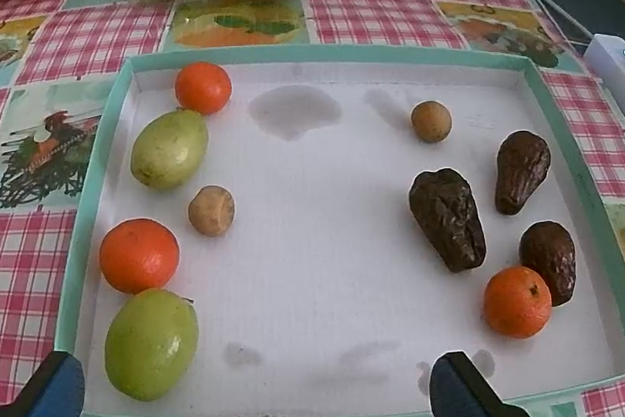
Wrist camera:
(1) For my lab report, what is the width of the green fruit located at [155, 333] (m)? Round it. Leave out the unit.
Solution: 0.04
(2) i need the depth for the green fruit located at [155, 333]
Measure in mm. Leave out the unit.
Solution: 193
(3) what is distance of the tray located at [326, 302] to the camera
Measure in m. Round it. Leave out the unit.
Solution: 0.23
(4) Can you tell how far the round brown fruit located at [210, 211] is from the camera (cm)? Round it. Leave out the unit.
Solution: 24
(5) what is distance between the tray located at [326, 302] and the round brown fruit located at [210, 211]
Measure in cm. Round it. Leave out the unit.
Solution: 7
